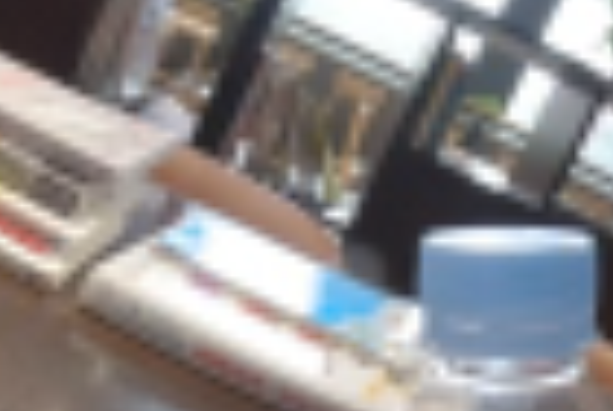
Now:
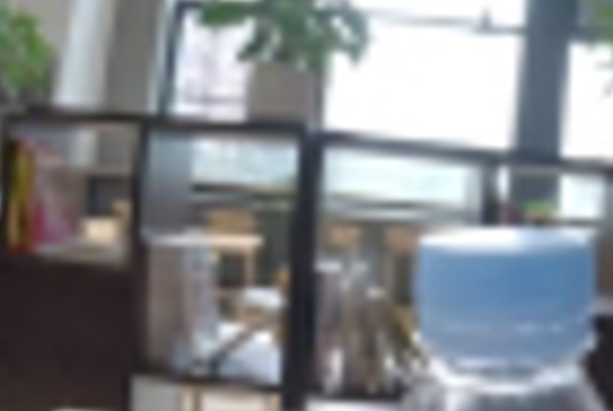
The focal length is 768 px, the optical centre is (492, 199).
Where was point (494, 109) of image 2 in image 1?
out of view
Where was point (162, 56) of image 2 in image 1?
out of view
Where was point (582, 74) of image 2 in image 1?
out of view
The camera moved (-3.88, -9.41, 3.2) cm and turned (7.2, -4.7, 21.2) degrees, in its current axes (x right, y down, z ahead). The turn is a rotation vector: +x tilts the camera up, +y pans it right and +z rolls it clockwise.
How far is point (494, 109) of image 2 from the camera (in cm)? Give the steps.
Match in image 1: out of view, so can't triangulate
Depth by eye ≈ 646.3 cm
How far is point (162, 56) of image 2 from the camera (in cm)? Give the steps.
Match in image 1: out of view, so can't triangulate
Depth by eye ≈ 613.7 cm
